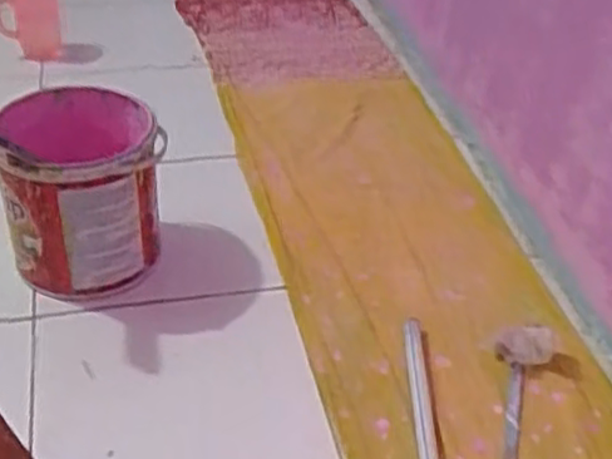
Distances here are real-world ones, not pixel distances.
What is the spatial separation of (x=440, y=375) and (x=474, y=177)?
41.3 cm

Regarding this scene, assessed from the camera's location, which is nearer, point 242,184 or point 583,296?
point 583,296

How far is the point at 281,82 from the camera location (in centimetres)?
143.3

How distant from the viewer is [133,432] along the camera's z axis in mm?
853

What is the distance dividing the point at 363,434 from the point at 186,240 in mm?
389

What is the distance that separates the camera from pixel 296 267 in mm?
1055

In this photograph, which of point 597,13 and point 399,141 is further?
point 399,141

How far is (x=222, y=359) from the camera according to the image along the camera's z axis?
3.089 ft

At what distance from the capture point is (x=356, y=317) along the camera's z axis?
0.99m

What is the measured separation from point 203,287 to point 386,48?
2.557 ft

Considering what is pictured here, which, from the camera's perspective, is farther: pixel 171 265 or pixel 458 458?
pixel 171 265

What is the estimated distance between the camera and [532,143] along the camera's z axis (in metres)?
1.25

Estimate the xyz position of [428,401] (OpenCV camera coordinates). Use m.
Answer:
(0.133, 0.187, 0.908)

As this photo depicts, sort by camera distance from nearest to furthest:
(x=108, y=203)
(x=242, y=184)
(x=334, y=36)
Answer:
(x=108, y=203) < (x=242, y=184) < (x=334, y=36)

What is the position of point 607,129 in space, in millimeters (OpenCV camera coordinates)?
(351, -116, 973)

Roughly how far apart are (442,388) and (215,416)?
252 millimetres

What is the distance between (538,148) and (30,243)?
72.5 cm

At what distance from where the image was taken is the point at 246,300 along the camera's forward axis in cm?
102.3

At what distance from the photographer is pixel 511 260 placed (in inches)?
43.52

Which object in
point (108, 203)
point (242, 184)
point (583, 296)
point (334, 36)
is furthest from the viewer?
point (334, 36)

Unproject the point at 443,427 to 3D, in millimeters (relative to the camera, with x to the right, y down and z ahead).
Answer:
(145, 209, 884)

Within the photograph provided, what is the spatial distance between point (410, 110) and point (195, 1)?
0.63m

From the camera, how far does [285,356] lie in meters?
0.95
